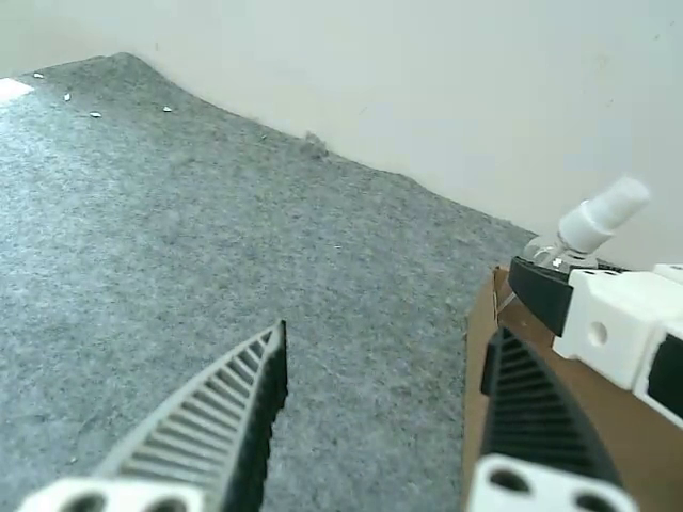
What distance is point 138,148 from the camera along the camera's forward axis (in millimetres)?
431

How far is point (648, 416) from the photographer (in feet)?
1.004

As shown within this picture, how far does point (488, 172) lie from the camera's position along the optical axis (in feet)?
1.510

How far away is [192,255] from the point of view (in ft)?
1.113

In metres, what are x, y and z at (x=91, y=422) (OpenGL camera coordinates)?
(-0.120, -0.079, -0.233)

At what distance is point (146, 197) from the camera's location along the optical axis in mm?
379

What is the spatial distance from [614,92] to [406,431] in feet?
1.045

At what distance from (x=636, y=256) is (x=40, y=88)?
0.597m

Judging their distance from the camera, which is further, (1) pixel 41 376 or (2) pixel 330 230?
(2) pixel 330 230

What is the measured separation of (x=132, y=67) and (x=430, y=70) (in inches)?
12.73

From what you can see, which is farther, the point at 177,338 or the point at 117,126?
the point at 117,126

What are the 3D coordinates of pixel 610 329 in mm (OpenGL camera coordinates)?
(104, -27, -186)

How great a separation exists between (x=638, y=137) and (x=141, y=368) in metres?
0.412

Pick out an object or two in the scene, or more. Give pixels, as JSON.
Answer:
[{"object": "box wall", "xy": [480, 364]}]

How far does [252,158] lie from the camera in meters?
0.462

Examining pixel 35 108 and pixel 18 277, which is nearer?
pixel 18 277

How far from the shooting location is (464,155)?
46.0 cm

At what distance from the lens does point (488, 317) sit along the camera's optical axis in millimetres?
298
